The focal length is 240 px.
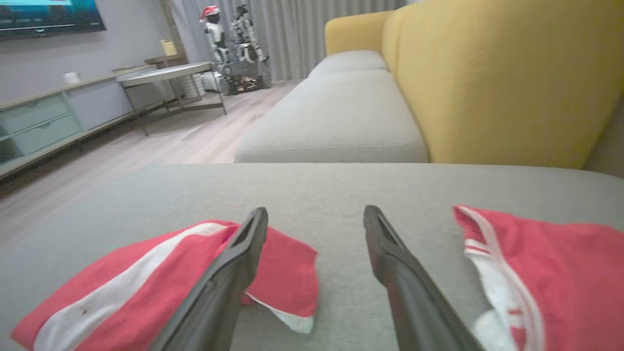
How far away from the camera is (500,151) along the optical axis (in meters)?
0.51

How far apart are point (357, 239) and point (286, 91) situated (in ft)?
9.71

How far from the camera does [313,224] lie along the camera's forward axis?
12.68 inches

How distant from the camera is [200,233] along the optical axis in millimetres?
237

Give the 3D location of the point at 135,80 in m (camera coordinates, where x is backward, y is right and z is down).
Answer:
(-1.849, -1.401, -0.906)

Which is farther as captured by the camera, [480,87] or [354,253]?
[480,87]

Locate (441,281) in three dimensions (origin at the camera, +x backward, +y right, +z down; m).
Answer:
(-0.235, 0.128, 0.086)

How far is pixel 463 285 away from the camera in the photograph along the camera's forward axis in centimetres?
22.9

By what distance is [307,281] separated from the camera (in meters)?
0.21

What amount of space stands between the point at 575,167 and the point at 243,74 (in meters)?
3.44

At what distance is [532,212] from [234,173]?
48.4cm

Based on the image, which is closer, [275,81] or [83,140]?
[83,140]

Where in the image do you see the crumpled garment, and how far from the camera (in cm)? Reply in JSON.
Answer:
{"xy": [136, 282], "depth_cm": 20.5}

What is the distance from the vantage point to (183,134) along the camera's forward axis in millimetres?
1978

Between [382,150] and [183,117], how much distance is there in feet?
8.10

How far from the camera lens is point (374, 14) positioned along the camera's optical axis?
2396 mm

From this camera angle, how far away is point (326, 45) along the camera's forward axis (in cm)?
265.9

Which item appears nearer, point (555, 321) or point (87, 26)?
point (555, 321)
